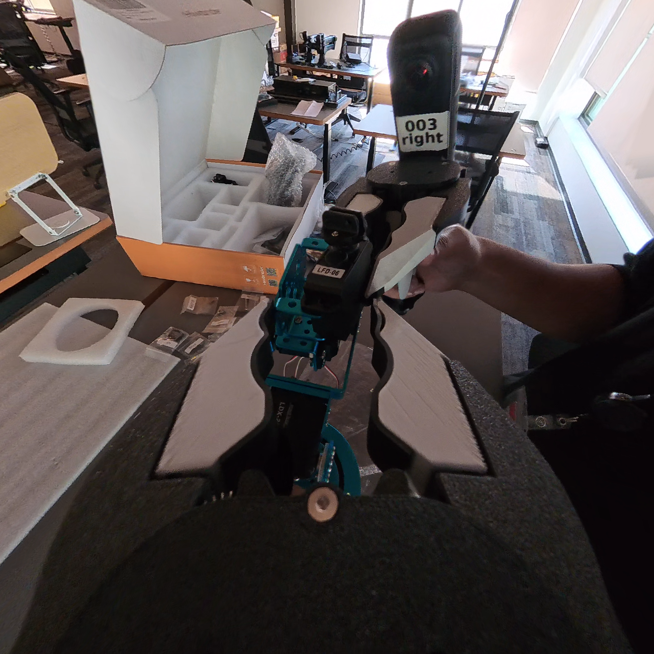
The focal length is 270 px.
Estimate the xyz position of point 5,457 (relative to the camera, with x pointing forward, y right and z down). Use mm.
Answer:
(317, -370, 151)

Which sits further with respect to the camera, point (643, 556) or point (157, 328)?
point (157, 328)

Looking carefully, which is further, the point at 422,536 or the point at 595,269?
the point at 595,269

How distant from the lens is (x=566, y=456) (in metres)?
0.260

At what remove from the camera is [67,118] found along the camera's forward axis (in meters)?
2.647

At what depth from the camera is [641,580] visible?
0.194 m

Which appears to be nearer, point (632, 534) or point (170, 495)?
point (170, 495)

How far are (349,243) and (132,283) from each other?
1.726ft

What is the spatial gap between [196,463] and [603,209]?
349.0 cm

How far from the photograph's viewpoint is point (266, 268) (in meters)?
0.449

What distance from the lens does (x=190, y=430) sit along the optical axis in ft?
0.227

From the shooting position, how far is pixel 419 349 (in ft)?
0.319

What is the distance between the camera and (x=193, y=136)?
21.50 inches

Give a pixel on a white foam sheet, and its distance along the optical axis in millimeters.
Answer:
(53, 407), 355 millimeters

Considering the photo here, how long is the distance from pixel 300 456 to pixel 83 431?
0.351 meters

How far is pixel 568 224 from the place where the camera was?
8.982 feet

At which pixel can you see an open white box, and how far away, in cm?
(170,117), 43.8 cm

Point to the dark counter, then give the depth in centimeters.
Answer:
(442, 336), 45.3 centimeters

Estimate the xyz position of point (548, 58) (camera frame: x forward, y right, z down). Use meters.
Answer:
(3.983, 3.212, -3.894)

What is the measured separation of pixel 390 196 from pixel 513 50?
621.1cm
